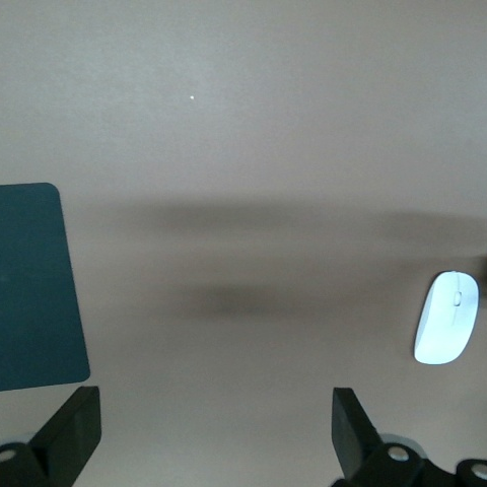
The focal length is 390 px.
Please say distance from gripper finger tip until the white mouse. About 0.370m
